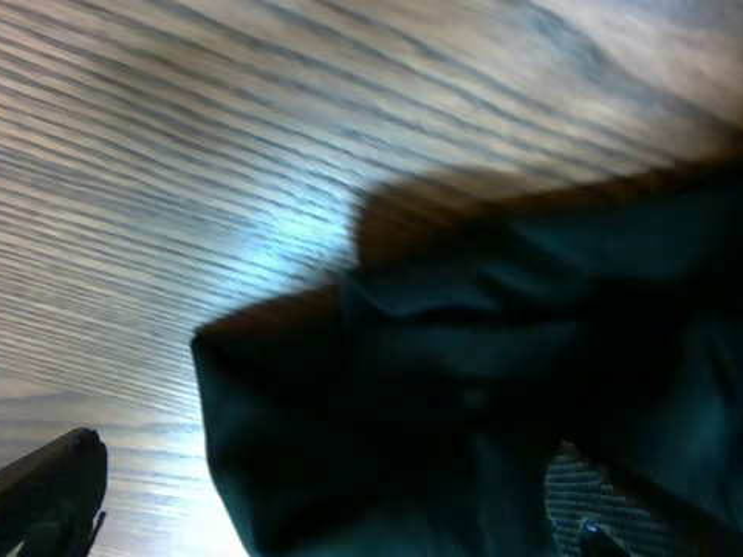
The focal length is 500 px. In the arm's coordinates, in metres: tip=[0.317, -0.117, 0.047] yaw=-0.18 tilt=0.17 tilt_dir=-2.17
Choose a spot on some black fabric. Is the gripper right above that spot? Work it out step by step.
Black fabric: at (604, 327)
Spot straight below the gripper: (340, 294)
Error right in the image ≈ 0.069 m
Error up in the image ≈ -0.002 m
Image right, in the arm's axes = (cos(yaw), sin(yaw)) = (cos(-0.18), sin(-0.18)) = (0.984, -0.179)
Image up, in the arm's axes = (-sin(yaw), cos(yaw)) = (0.179, 0.984)
Move = error right · image right + error up · image up = 0.069 · (0.984, -0.179) + (-0.002) · (0.179, 0.984) = (0.068, -0.014) m
Goal = tip + move = (0.317, -0.117) + (0.068, -0.014) = (0.385, -0.131) m
Length of the move = √(0.068² + (-0.014)²) = 0.069 m
Lined up (within 0.02 m)? 0.069 ≥ 0.02, so no
